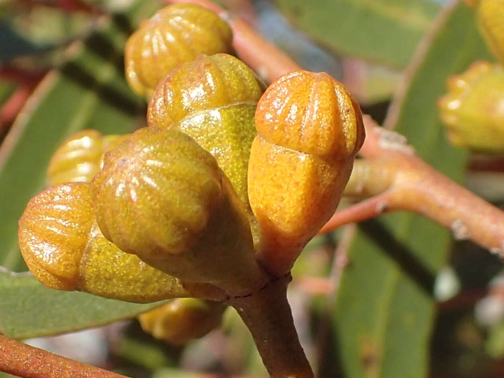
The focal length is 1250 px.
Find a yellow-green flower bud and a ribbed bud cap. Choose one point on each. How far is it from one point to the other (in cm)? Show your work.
Yellow-green flower bud: pixel (300, 162), depth ~ 7.2 cm
Ribbed bud cap: pixel (156, 192), depth ~ 6.7 cm
Difference in the image plane ~ 0.8 cm
Depth difference = 7.2 - 6.7 = 0.5 cm
Distance = sqrt(difference in the image plane**2 + depth difference**2) = sqrt(0.8**2 + 0.5**2) = 0.9 cm
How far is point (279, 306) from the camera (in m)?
0.075
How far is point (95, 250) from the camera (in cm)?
7.3
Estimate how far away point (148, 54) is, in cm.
9.2
